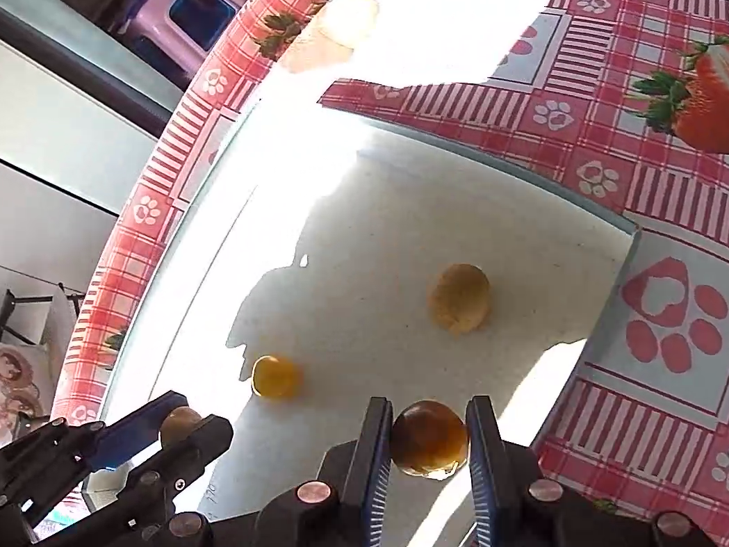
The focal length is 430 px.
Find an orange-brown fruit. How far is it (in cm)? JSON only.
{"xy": [431, 436], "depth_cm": 11.6}
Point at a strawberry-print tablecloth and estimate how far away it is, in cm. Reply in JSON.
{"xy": [702, 316], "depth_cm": 14.5}
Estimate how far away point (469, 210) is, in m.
0.19
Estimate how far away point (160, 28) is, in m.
0.91
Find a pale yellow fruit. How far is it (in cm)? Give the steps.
Pixel: (460, 299)
Edges: (446, 330), (477, 267)
Size in pixels = sqrt((477 - 446)^2 + (330 - 267)^2) = 70 px
Physical size: about 2.7 cm
Depth = focal length * physical size / size in pixels = 430 * 2.7 / 70 = 16.6 cm
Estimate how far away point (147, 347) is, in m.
0.22
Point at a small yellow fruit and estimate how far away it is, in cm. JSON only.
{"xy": [276, 377], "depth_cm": 18.2}
